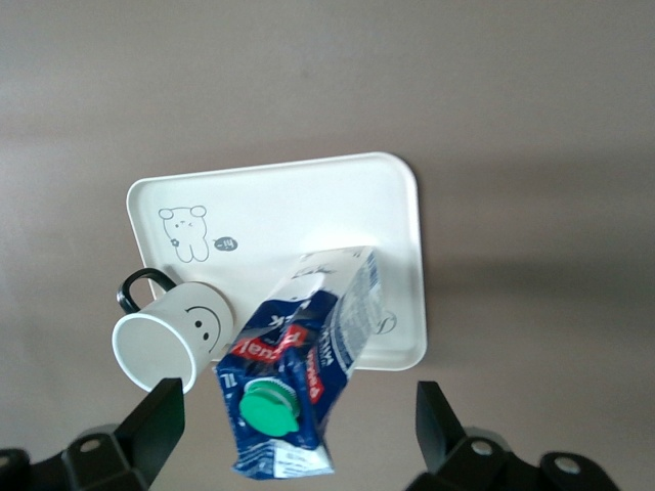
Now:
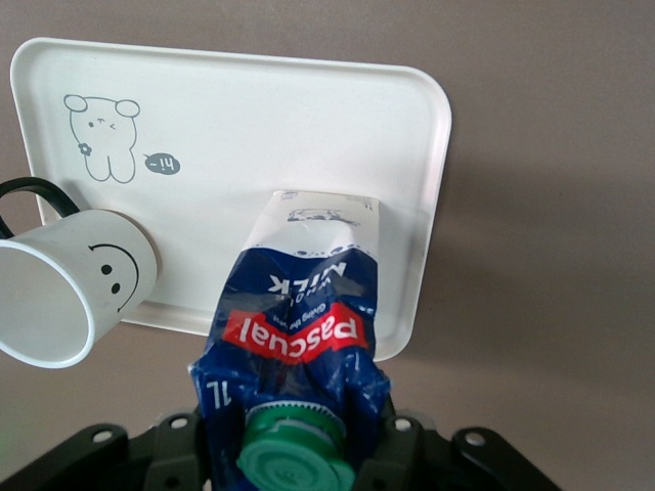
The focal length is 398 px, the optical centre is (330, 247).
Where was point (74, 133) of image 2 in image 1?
[167, 233]
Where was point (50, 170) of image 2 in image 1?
[155, 260]
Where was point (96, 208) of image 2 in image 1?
[187, 281]
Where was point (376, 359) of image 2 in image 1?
[402, 369]
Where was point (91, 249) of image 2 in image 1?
[187, 311]
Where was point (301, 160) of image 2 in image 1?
[318, 227]
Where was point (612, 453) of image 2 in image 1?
[634, 434]
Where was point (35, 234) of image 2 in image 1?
[151, 306]
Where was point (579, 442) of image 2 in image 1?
[599, 426]
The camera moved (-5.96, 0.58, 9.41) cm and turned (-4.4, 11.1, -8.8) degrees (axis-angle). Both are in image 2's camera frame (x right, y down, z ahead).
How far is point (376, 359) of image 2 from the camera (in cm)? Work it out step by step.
In image 1: (402, 369)
Lens distortion: small
Corrected for the turn = (402, 369) rotated by (4.4, -11.1, 8.8) degrees = (307, 338)
Shift in x = 307 − 376 = -69 px
Pixels from centre = 307 − 330 = -23 px
Depth = (focal length × move right − pixels from centre × move ahead) ÷ shift = (398 × (-5.96) − (-23) × 9.41) ÷ (-69) = (-2372.08 − (-216.43)) ÷ (-69) = -2155.65 ÷ (-69) = 31.2 cm
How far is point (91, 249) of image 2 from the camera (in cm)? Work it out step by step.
In image 1: (187, 311)
Lens distortion: small
Corrected for the turn = (187, 311) rotated by (4.4, -11.1, 8.8) degrees = (87, 254)
Shift in y = 254 − 249 = 5 px, too small to triangulate
Depth ≈ 26.7 cm
